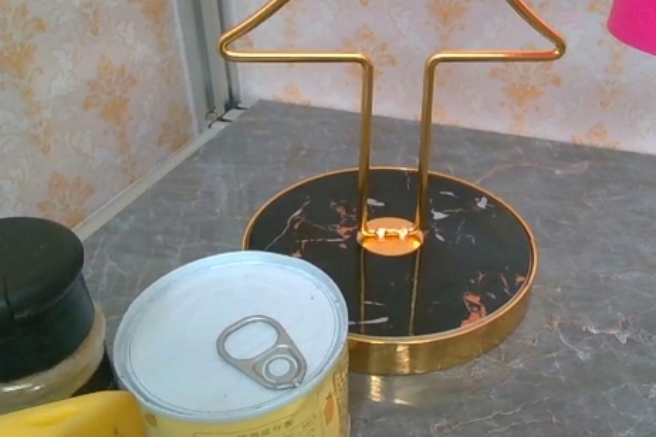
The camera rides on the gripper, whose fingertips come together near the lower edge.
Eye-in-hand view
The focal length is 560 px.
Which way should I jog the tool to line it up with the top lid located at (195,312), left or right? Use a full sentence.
Aligning the TCP with the top lid located at (195,312) requires a shift to the left.
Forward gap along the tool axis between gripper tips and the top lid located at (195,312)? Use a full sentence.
Along where the gripper points, the separation between its tips and the top lid located at (195,312) is 8.5 centimetres.
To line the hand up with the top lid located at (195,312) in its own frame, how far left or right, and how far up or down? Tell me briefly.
The gripper should go 7.0 centimetres left and 4.0 centimetres down.
